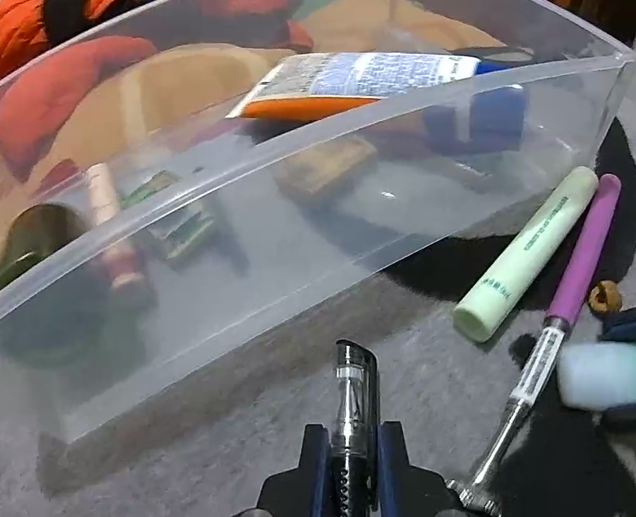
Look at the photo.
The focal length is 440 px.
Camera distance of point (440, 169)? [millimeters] About 129 millimeters.
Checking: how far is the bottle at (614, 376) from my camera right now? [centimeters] 11 centimeters from the camera.
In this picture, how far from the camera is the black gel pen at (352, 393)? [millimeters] About 121 millimeters.
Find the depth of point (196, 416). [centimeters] The depth is 13 centimeters.
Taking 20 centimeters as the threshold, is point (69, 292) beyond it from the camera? No.
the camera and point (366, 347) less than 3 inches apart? No.
